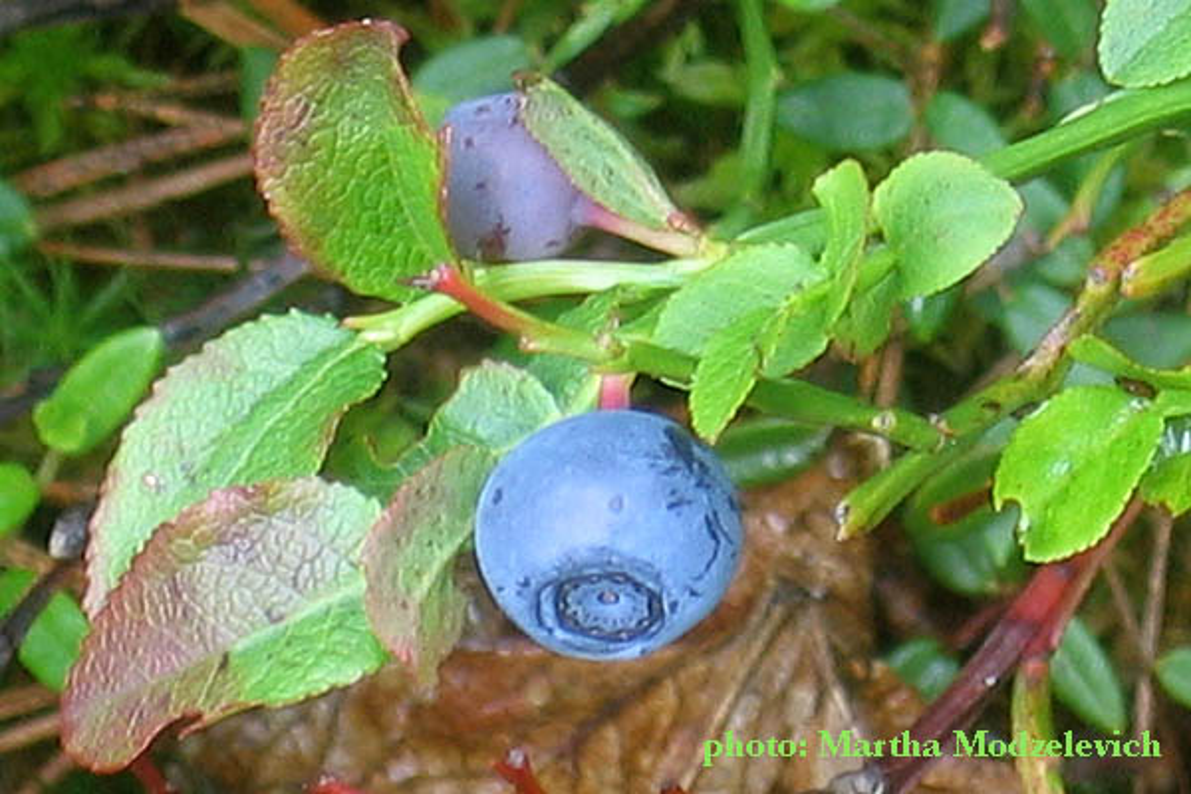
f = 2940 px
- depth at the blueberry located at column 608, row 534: 8.2 centimeters
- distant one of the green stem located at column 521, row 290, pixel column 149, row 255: Pixel column 149, row 255
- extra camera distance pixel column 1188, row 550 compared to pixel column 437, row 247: 4.8 centimeters
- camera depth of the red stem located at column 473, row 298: 8.4 centimeters
